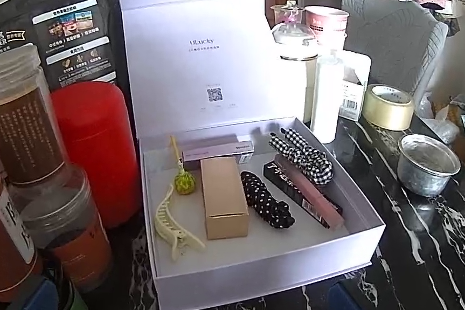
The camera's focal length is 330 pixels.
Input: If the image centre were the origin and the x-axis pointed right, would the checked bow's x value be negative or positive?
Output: positive
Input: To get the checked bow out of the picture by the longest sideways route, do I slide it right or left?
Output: left
